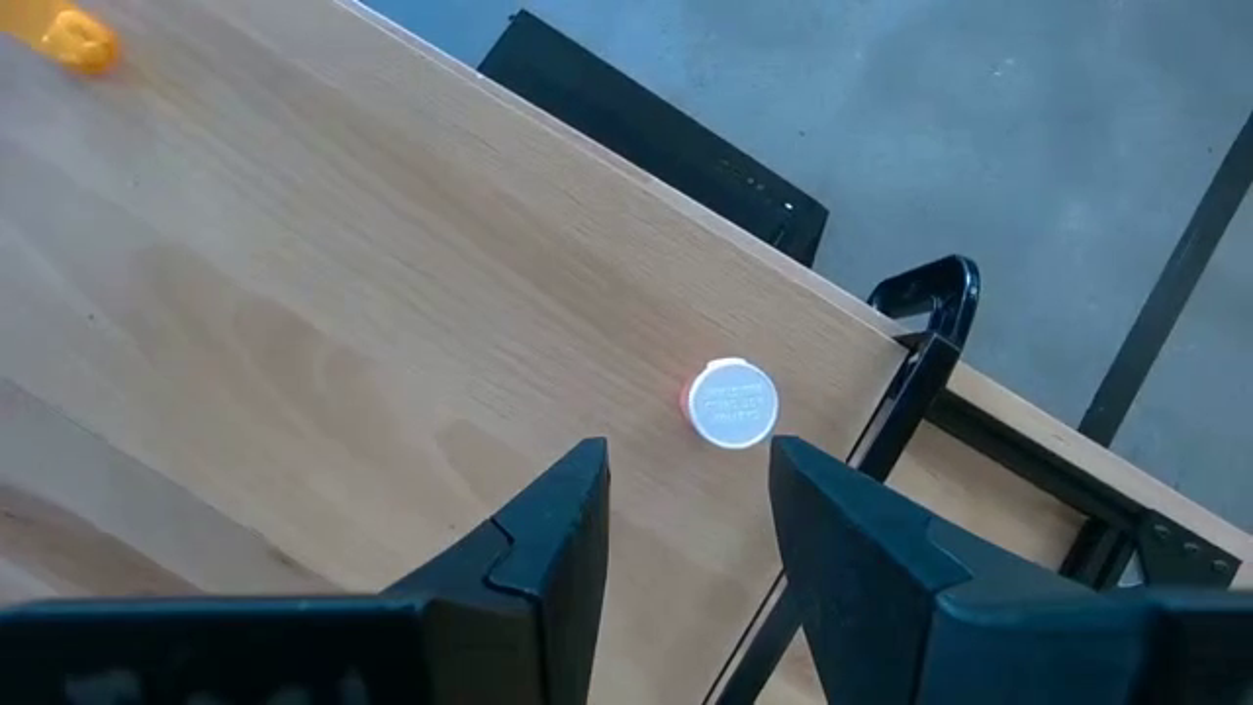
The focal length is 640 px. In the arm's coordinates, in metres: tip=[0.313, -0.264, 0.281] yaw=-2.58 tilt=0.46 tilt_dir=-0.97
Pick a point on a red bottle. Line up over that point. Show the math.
Red bottle: pixel (735, 408)
Where the gripper would land: (671, 436)
Error right in the image ~ 0.016 m
Error up in the image ~ 0.011 m
Image right, in the arm's axes = (cos(yaw), sin(yaw)) = (cos(-2.58), sin(-2.58)) = (-0.846, -0.533)
Image up, in the arm's axes = (-sin(yaw), cos(yaw)) = (0.533, -0.846)
Move = error right * image right + error up * image up = 0.016 * (-0.846, -0.533) + 0.011 * (0.533, -0.846) = (-0.008, -0.018) m
New position = tip + move = (0.313, -0.264) + (-0.008, -0.018) = (0.305, -0.282) m
Length of the move = sqrt((-0.008)**2 + (-0.018)**2) = 0.01970 m
Lined up before moving (within 0.02 m)? 0.01970 < 0.02, so yes
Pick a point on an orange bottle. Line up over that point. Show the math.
Orange bottle: pixel (81, 40)
Where the gripper would land: (671, 436)
Error right in the image ~ -0.227 m
Error up in the image ~ 0.150 m
Image right, in the arm's axes = (cos(yaw), sin(yaw)) = (cos(-2.58), sin(-2.58)) = (-0.846, -0.533)
Image up, in the arm's axes = (-sin(yaw), cos(yaw)) = (0.533, -0.846)
Move = error right * image right + error up * image up = -0.227 * (-0.846, -0.533) + 0.150 * (0.533, -0.846) = (0.272, -0.006) m
New position = tip + move = (0.313, -0.264) + (0.272, -0.006) = (0.585, -0.270) m
Length of the move = sqrt(0.272**2 + (-0.006)**2) = 0.272 m
Lined up before moving (within 0.02 m)? 0.272 >= 0.02, so no
